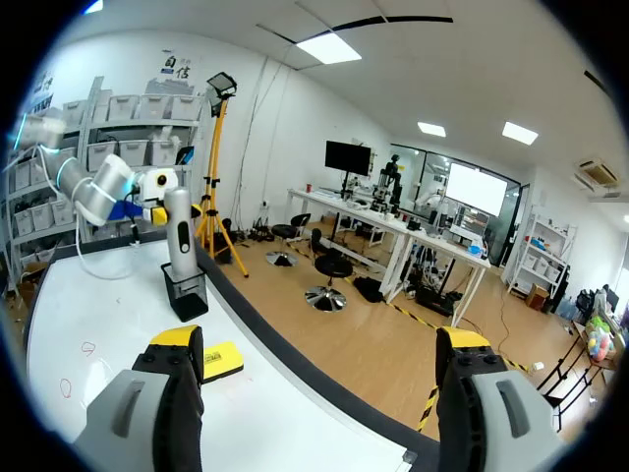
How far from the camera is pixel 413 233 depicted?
1649mm

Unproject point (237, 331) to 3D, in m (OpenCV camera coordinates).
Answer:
(-0.158, 0.175, 0.349)

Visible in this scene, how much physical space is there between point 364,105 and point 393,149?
6.722ft

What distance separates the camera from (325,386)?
0.278m

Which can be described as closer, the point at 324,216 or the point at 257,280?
the point at 257,280

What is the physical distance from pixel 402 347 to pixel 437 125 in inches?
164.47

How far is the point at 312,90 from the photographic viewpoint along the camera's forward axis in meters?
2.801

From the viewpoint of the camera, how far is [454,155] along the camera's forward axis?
4.279 metres

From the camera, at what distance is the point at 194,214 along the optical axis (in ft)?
1.038

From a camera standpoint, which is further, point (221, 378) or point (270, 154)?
point (270, 154)

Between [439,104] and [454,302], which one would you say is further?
[439,104]

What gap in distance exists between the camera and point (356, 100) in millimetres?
3434

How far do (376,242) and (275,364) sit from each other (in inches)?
138.65

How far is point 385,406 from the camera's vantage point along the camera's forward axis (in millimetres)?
859

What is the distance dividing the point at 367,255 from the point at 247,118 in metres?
2.585

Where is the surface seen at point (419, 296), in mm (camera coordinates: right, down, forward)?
(1091, 612, 2031)

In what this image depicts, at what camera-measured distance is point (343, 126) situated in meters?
3.664

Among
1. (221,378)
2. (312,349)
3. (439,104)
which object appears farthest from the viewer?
(439,104)

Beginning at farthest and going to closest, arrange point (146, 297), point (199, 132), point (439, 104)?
point (439, 104), point (199, 132), point (146, 297)

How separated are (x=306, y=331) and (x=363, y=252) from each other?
1.888 metres

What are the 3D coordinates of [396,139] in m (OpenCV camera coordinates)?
(2.198, -2.900, 5.135)

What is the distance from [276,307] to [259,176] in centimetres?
192.5

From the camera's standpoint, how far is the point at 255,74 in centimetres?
200.9
